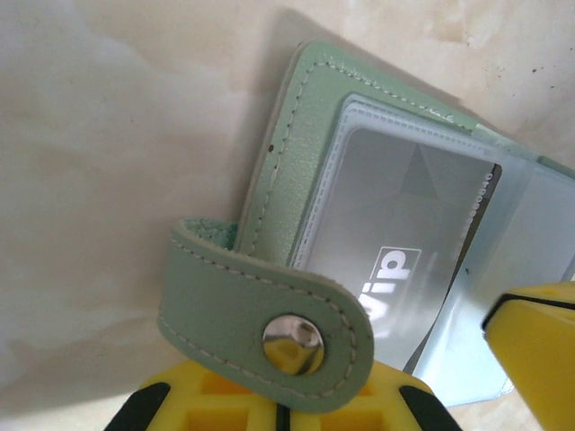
Please compute the straight-line distance between point (572, 258) and the snap strap at (243, 306). Answer in a sentence.
The estimated distance from the snap strap at (243, 306) to point (572, 258) is 163 mm.
the depth at the snap strap at (243, 306)? Answer in a sentence.
The camera sees the snap strap at (243, 306) at a depth of 57 mm.
point (572, 258) vs point (437, 83), which is further away
Answer in a sentence.
Between point (572, 258) and point (437, 83), the greater distance from the camera belongs to point (572, 258).
Distance of point (393, 387) relative to point (178, 244)? Tell me briefly.
From point (178, 244) to point (393, 387) it is 47 mm.
So how far away from us is point (571, 244) in this picture? Tell me briefly.
The depth of point (571, 244) is 148 mm.
Estimate the true distance between point (455, 189) and point (403, 190). Tell me briefly.
Between point (455, 189) and point (403, 190), the distance is 22 mm.
Point (393, 387) vs point (455, 189), which is nearer the lens? Answer in a sentence.
When point (393, 387) and point (455, 189) are compared by distance to the camera, the closer is point (393, 387).
What's the z-distance of point (403, 190) from the camera? Tell me briefly.
Measured from the camera, point (403, 190) is 96 mm away.
